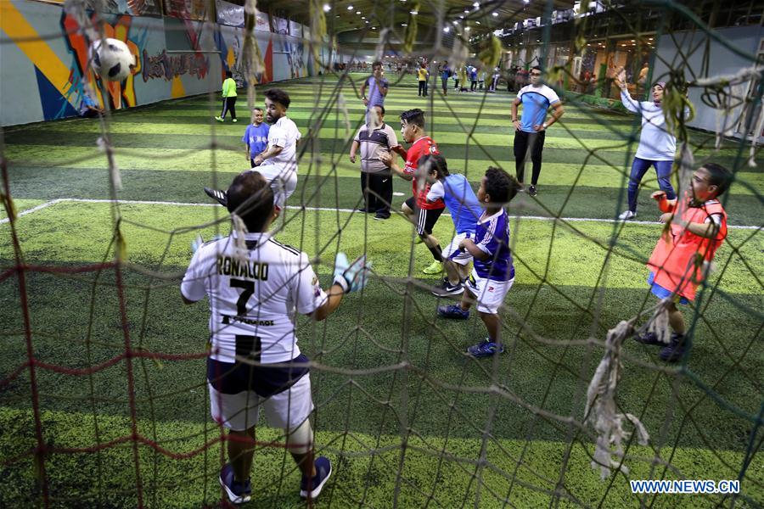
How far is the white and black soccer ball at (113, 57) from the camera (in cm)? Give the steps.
Endpoints: (91, 60), (136, 60)
True span ≈ 21.9 cm
Apparent span = 136 − 91 = 45 px
Focal length ≈ 510 px
Depth = focal length × true span / apparent span = 510 × 21.9 / 45 = 248.2 cm
